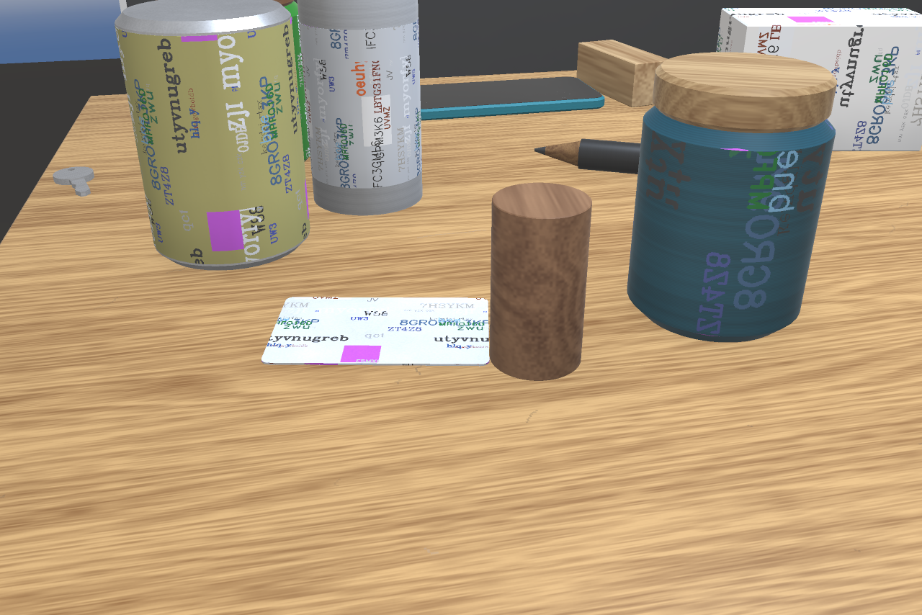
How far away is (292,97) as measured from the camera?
0.393 metres

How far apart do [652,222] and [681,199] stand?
1.8 cm

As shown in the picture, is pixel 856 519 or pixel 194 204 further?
pixel 194 204

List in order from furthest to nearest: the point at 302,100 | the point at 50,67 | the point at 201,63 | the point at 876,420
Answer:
1. the point at 50,67
2. the point at 302,100
3. the point at 201,63
4. the point at 876,420

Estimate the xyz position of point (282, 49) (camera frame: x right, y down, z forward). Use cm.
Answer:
(-7.6, -11.0, 37.8)

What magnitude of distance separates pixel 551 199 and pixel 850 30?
1.049 ft

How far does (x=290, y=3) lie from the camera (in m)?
0.494

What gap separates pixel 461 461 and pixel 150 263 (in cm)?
20.7

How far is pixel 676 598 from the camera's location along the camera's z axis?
22.9 centimetres

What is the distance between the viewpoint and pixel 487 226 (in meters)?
0.450

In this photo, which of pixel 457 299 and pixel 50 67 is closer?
pixel 457 299

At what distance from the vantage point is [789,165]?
0.307 meters

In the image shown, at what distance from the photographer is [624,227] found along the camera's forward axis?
1.472ft

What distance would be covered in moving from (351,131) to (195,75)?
9.9 centimetres

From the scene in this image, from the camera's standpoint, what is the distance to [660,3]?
1116mm

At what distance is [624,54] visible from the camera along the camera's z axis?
66.2 cm

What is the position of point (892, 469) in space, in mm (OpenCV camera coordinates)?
(134, 51, 275)
